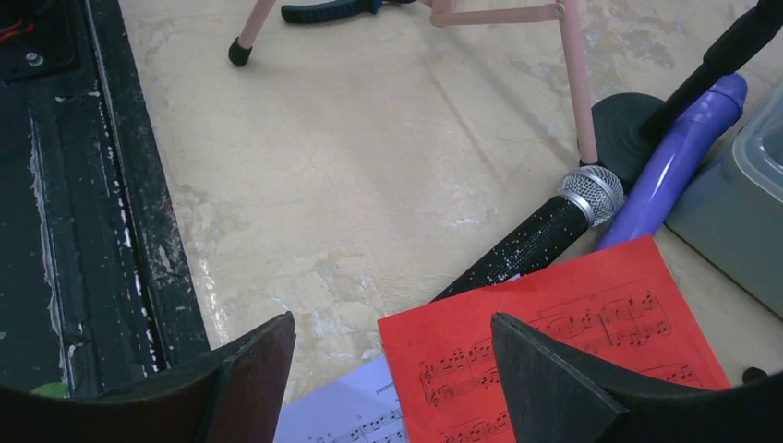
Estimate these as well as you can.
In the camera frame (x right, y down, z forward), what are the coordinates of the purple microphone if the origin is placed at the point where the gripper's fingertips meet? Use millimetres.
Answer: (262, -129, 180)
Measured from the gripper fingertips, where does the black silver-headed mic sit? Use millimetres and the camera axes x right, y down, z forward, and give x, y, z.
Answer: (150, -54, 169)
